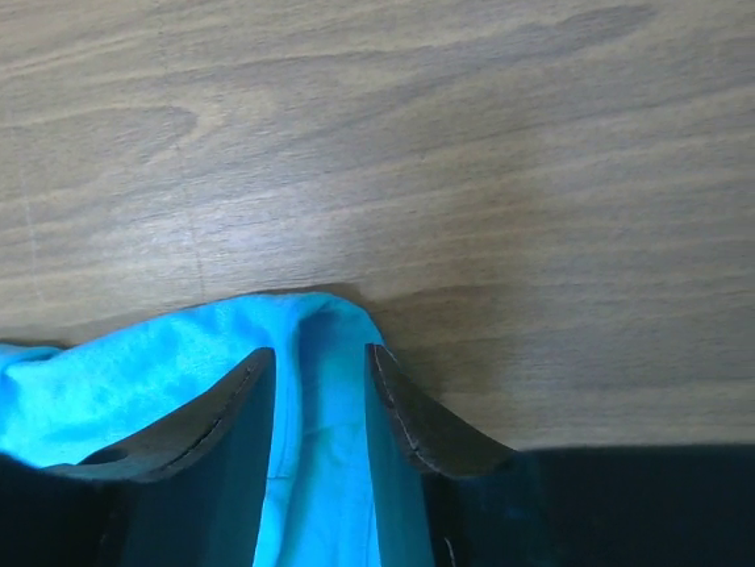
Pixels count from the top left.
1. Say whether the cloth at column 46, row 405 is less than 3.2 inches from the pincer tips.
No
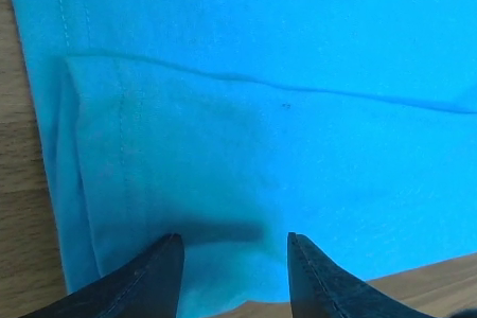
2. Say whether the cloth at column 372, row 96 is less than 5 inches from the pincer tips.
Yes
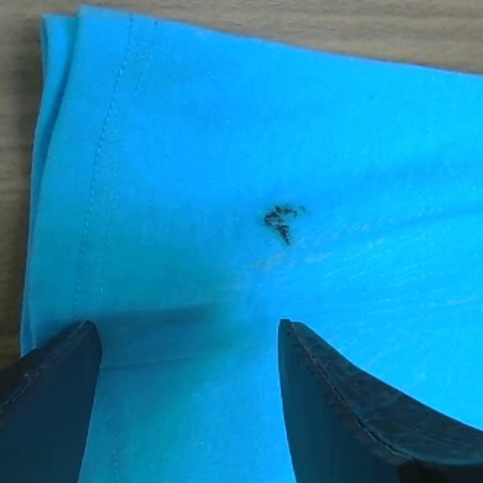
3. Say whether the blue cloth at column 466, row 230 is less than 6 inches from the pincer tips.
Yes
